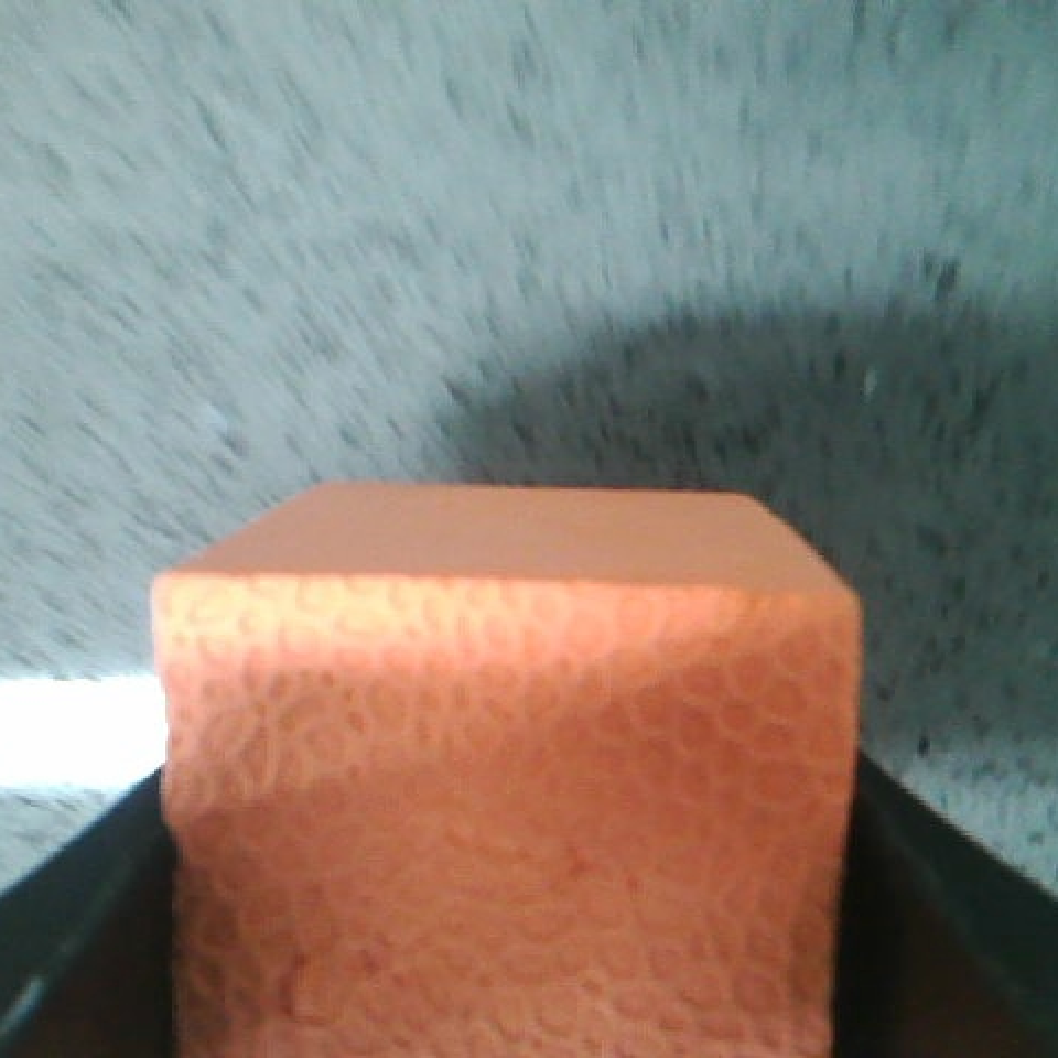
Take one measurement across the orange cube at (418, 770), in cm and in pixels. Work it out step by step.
Real span ≈ 5.7 cm
Endpoints: (166, 770), (854, 770)
Span in pixels = 854 − 166 = 688 px
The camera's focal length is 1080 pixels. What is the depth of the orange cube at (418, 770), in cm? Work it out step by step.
Distance = focal length × real span / span in pixels = 1080 × 5.7 / 688 = 8.9 cm
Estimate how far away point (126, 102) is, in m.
0.179
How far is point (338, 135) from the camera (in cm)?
17.6
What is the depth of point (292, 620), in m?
0.090
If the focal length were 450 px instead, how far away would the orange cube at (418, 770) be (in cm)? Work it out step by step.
Distance = focal length × real span / span in pixels = 450 × 5.7 / 688 = 3.7 cm
